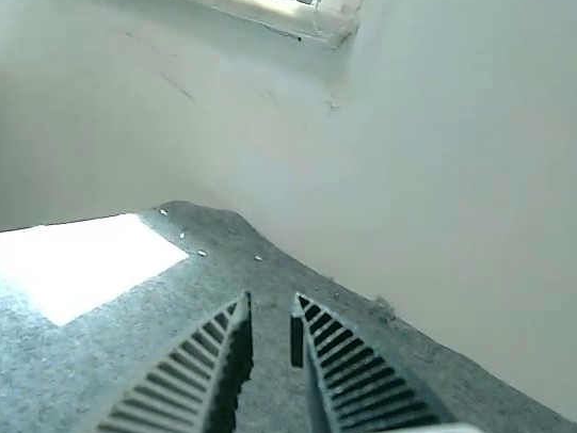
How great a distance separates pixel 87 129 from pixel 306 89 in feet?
1.573

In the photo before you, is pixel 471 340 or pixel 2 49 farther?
pixel 2 49

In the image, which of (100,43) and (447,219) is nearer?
(447,219)

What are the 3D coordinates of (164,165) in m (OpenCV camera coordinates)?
(-0.199, -0.081, 0.787)

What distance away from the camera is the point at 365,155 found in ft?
1.895

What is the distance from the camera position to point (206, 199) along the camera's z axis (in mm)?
738

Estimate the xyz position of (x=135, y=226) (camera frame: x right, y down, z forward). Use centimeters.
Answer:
(-16.2, 1.1, 51.8)

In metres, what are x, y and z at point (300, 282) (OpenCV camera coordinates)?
(0.013, 0.072, 0.529)

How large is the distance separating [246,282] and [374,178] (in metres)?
0.200

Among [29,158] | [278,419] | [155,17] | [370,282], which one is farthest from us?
[29,158]

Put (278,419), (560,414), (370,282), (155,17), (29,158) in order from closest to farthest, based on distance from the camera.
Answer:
1. (278,419)
2. (560,414)
3. (370,282)
4. (155,17)
5. (29,158)

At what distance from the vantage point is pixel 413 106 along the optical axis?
0.538 metres

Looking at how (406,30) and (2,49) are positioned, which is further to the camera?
(2,49)

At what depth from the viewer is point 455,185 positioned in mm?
517

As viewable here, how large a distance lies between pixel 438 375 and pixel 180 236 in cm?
30.3

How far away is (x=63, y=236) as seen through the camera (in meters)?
0.460

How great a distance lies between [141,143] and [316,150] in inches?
13.60

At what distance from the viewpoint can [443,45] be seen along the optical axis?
0.515 meters

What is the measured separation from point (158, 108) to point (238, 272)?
0.395 m

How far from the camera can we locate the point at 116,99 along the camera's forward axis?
0.843 meters

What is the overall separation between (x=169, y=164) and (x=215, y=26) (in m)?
0.223

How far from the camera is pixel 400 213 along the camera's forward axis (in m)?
0.557

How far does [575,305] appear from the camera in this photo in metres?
0.460
